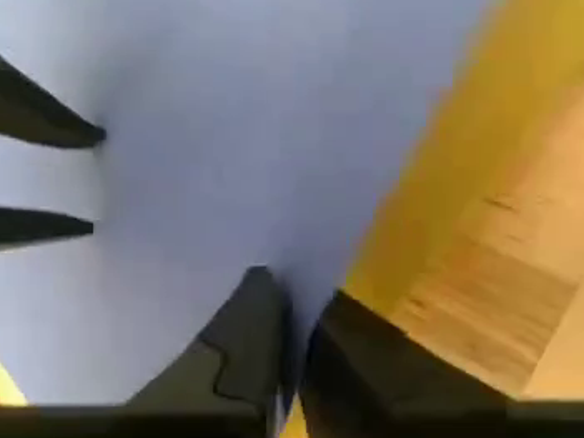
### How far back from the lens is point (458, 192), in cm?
11.4 centimetres.

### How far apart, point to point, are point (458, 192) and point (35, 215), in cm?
12.1 centimetres.

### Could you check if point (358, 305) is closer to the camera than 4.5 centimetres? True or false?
False.

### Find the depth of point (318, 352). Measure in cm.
8.1 centimetres.

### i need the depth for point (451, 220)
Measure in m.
0.116 metres.

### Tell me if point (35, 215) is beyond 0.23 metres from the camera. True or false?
False.

